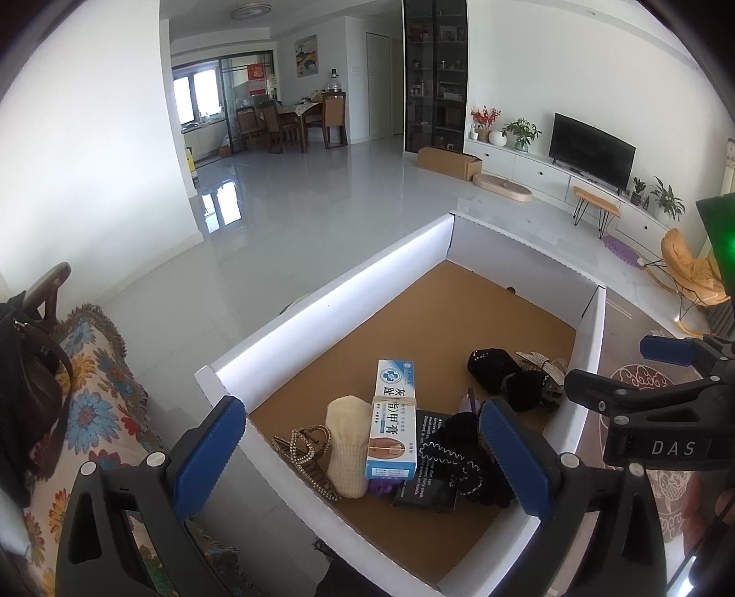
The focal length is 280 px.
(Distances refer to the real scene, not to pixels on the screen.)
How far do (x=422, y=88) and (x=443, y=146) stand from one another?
0.769 metres

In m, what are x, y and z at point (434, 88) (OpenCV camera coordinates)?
(0.826, -2.543, 2.296)

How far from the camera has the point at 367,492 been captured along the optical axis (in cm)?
24.7

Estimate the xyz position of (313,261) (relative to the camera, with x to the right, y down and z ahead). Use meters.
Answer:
(-0.264, -0.309, 1.539)

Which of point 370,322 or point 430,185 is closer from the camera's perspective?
point 370,322

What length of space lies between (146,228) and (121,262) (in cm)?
28.0

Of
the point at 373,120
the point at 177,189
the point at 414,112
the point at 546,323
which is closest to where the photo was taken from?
the point at 546,323

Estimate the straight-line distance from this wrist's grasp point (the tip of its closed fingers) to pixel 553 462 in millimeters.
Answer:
91

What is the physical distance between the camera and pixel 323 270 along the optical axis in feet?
4.839

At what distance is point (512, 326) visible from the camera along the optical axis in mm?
401

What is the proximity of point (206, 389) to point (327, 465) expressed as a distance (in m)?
0.144

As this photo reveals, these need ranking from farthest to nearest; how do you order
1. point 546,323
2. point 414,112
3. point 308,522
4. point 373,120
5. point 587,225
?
point 373,120 → point 414,112 → point 587,225 → point 546,323 → point 308,522

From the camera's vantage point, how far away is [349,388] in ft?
1.121

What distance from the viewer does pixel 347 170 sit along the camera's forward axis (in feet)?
9.013

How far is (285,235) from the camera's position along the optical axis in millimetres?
1765

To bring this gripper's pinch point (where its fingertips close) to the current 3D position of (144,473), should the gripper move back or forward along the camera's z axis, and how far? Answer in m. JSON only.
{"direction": "back", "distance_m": 0.077}

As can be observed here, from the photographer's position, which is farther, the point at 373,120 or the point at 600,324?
the point at 373,120

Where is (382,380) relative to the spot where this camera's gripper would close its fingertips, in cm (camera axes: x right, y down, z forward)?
(2.4, 3.2, 16.0)

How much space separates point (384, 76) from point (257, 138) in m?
2.352

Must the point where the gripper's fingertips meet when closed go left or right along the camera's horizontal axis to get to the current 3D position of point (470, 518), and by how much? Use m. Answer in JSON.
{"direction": "right", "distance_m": 0.112}

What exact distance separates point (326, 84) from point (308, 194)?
8.833 ft

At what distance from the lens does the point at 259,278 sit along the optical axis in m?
1.445

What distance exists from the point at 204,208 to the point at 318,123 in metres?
2.226

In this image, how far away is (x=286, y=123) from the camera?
132.74 inches

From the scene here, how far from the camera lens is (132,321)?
4.061ft

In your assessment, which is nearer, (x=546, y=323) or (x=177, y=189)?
(x=546, y=323)

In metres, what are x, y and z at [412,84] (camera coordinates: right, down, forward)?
(0.603, -2.714, 2.423)
